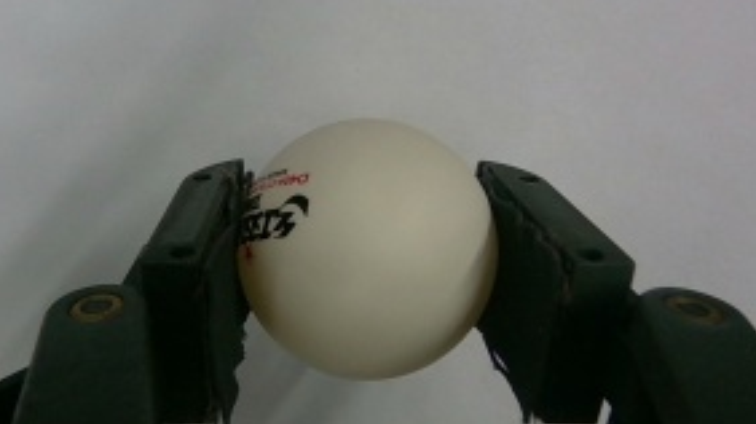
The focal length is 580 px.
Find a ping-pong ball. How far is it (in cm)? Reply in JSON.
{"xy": [371, 245], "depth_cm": 7.0}
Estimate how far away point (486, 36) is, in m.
0.17
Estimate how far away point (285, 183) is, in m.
0.08
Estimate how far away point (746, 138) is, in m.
0.17
